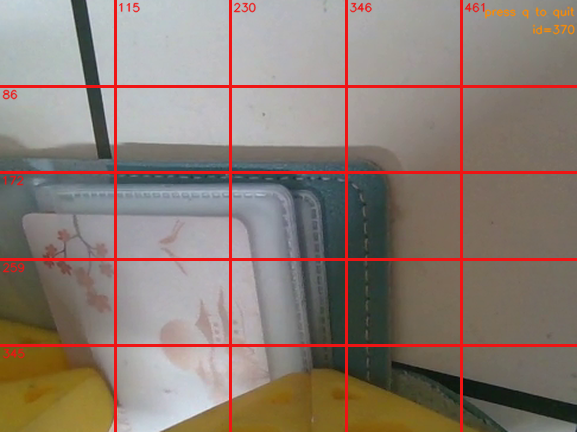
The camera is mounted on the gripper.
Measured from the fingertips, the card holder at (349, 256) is 3.1 centimeters away.
